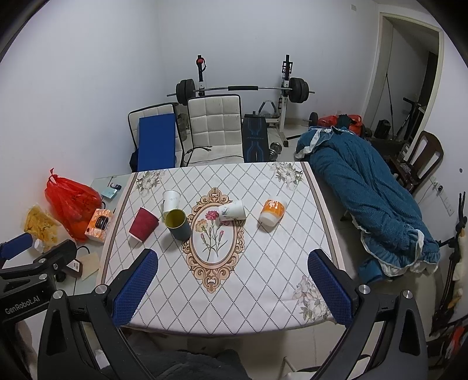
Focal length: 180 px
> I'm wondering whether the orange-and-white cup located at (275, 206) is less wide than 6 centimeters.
Nope.
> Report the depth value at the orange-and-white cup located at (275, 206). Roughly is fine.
Around 60 centimeters.
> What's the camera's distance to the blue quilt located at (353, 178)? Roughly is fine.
Around 122 centimeters.
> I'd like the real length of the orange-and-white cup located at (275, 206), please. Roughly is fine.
Around 11 centimeters.
